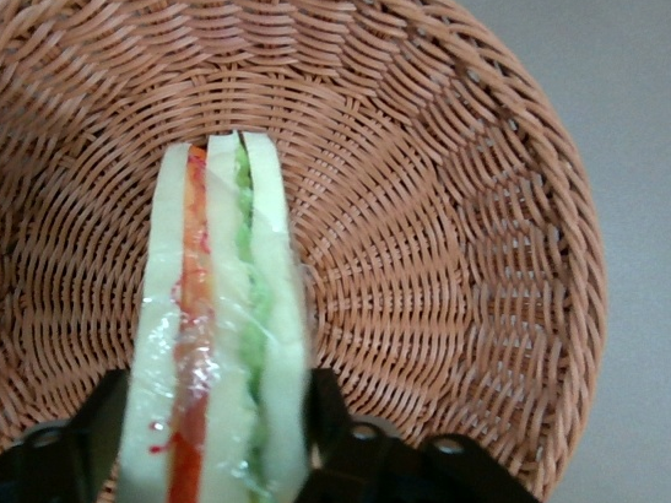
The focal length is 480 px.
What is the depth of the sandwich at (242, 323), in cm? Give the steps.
Physical size: about 5.4 cm
Edges: (138, 322), (306, 324)
Size in the image = sqrt((306 - 138)^2 + (324 - 322)^2) = 168 px
Depth = focal length * physical size / size in the image = 480 * 5.4 / 168 = 15.4 cm
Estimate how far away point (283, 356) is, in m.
0.148
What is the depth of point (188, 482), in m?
0.135
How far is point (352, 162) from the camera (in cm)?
21.6
